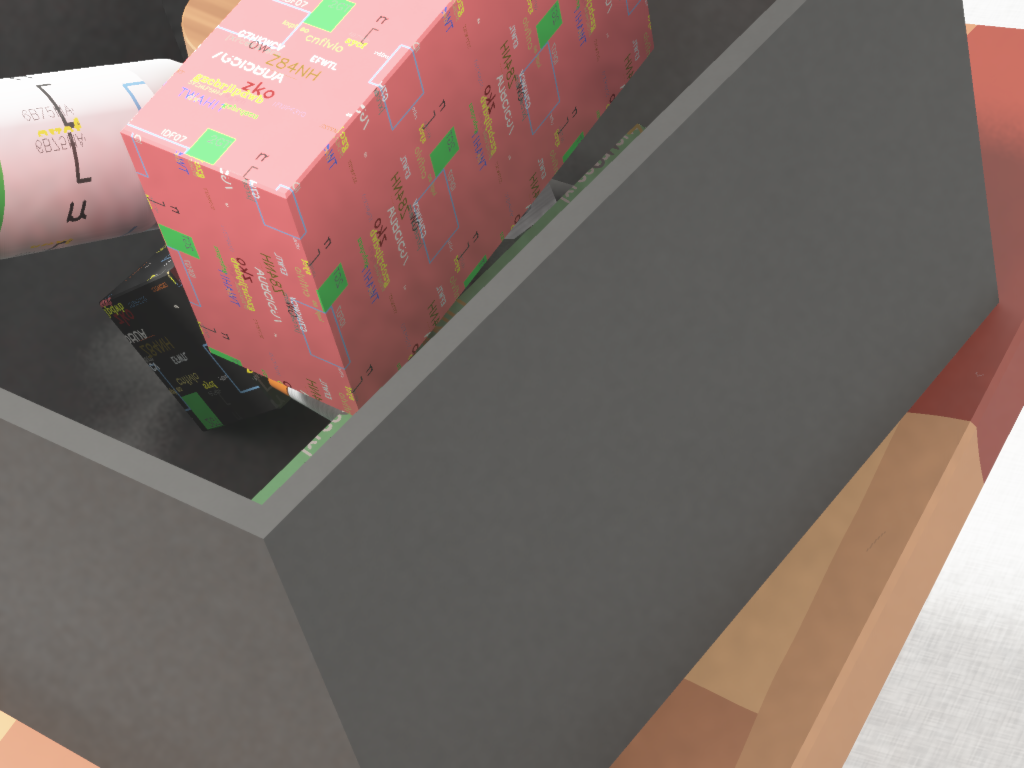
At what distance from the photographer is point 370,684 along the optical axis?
1.926ft

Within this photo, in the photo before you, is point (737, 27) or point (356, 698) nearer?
point (356, 698)

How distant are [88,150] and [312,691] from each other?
11.02 inches

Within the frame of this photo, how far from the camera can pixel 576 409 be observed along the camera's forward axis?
24.49 inches

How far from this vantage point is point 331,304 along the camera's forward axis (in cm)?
65.2

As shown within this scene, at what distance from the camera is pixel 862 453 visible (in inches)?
29.64

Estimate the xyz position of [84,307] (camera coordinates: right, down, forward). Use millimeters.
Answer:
(-164, -29, 908)

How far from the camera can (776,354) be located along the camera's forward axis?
0.69 meters

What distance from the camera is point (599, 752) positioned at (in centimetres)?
68.1

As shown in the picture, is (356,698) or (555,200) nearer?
(356,698)

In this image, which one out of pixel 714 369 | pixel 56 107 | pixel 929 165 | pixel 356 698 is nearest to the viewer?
pixel 356 698

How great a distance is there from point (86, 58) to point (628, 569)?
0.42 meters

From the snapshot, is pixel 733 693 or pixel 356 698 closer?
pixel 356 698

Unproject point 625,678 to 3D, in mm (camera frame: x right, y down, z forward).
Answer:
(33, 85, 680)

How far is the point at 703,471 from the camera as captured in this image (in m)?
0.68

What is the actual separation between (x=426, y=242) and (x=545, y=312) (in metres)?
0.09

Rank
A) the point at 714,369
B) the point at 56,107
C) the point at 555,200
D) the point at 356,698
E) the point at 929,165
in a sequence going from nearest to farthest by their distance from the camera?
the point at 356,698 < the point at 714,369 < the point at 929,165 < the point at 56,107 < the point at 555,200

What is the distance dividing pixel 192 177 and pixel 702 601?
19.7 cm

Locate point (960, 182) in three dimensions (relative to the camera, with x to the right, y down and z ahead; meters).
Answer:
(0.142, -0.064, 0.751)

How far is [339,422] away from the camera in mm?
690

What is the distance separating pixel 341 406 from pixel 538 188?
97mm

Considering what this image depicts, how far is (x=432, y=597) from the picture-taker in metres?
0.60

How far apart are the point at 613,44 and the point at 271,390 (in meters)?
0.16
